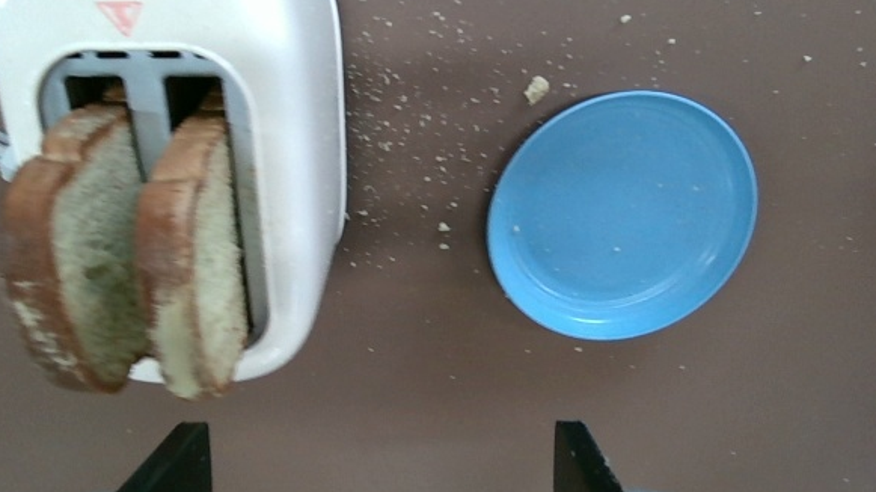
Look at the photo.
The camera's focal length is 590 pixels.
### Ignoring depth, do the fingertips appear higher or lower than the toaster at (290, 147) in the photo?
lower

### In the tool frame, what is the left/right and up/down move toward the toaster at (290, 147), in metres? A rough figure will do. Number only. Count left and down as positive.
0.05, -0.08

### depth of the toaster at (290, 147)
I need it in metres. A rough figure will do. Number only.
0.26

